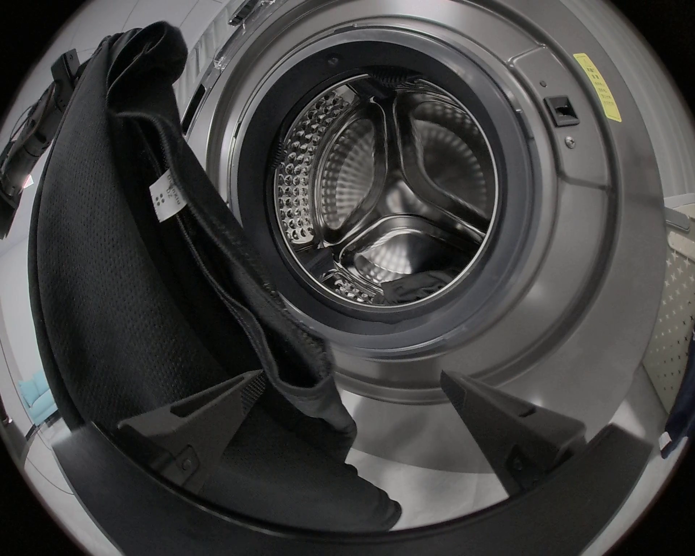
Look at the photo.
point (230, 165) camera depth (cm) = 19.8
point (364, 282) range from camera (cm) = 49.1
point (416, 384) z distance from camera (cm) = 17.8
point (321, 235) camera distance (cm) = 53.8
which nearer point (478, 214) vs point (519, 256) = point (519, 256)
